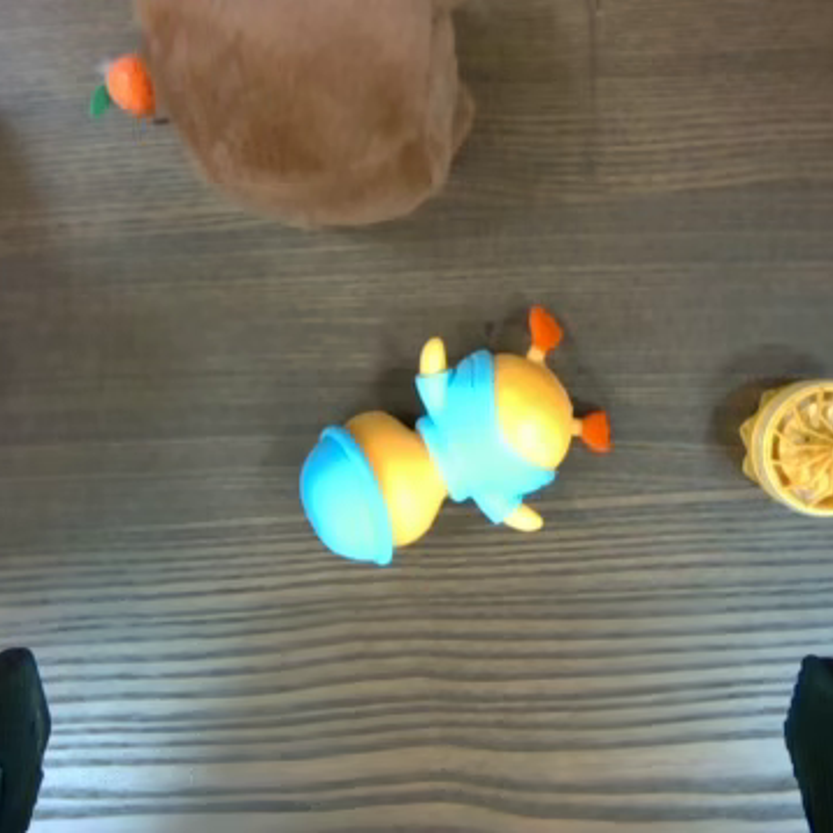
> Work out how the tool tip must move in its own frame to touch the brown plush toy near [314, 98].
0.032 m left, 0.064 m up, 0.158 m forward
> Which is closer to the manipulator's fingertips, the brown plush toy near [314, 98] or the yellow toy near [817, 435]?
the brown plush toy
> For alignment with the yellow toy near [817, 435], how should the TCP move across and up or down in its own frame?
0.143 m right, 0.050 m down
